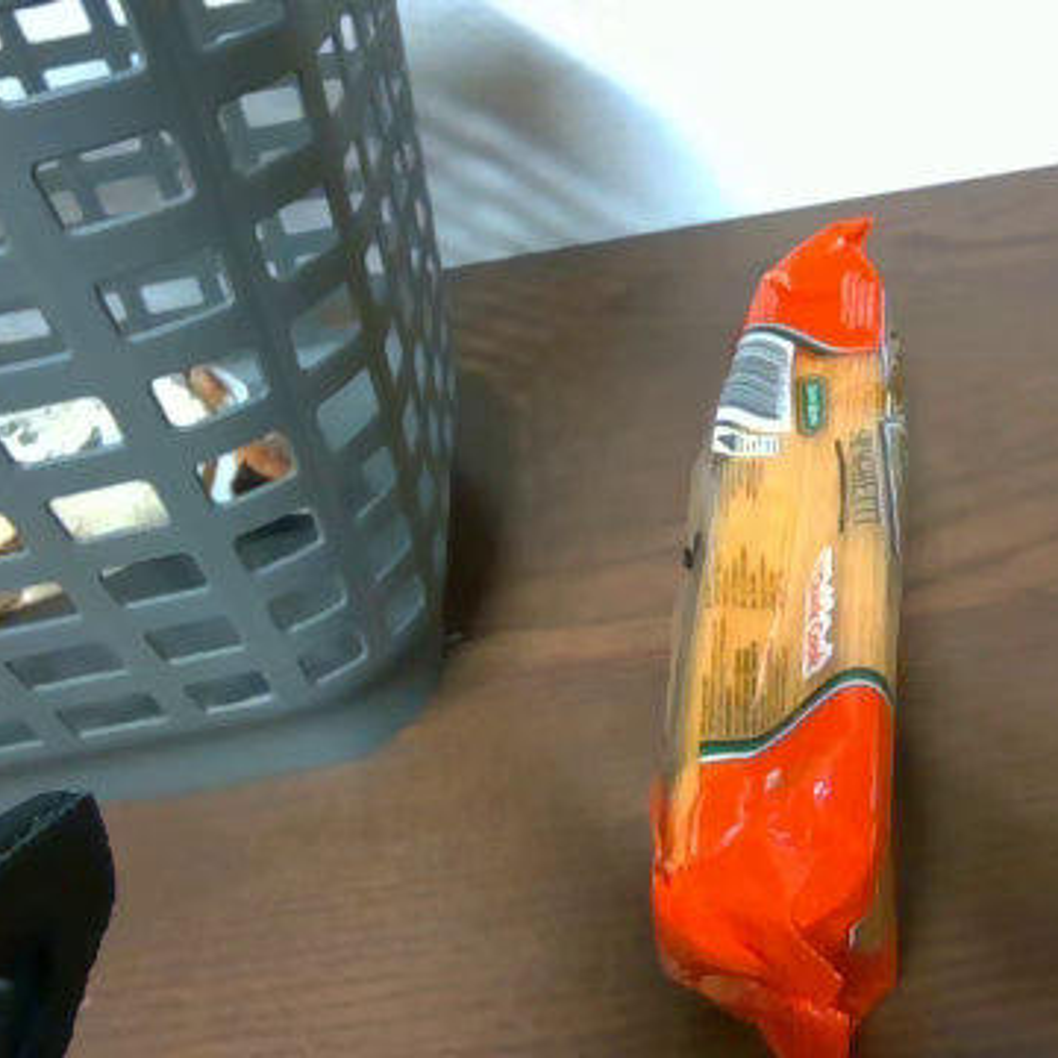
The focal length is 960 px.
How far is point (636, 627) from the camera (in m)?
0.33
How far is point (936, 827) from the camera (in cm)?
25.2
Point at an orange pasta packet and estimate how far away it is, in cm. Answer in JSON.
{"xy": [774, 862], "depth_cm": 18.1}
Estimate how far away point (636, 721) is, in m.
0.30
